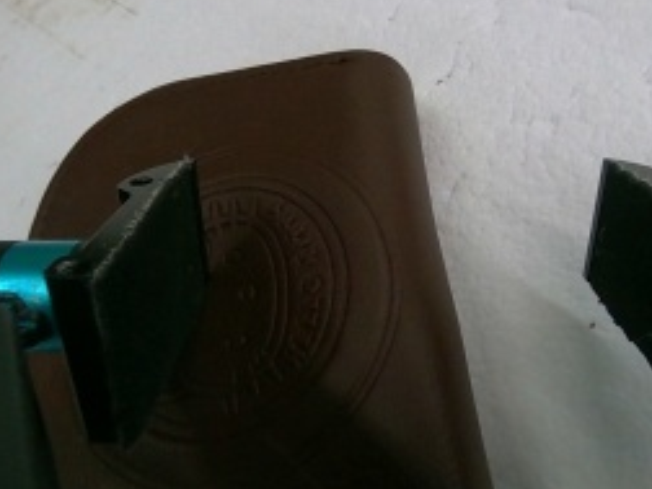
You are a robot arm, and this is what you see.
camera proximity the white mat @ <642, 73> vs the point at <99, 415> - The point at <99, 415>.
farther from camera (the brown leather pouch @ <309, 306> vs the point at <84, 107>) - The point at <84, 107>.
the point at <159, 425> vs the point at <319, 112> farther - The point at <319, 112>.
the point at <557, 45> z distance from camera - 13.4 centimetres.
line length the point at <319, 112> to the point at <159, 425> - 7.2 centimetres.
camera range to the point at <275, 112> - 13.0 centimetres.
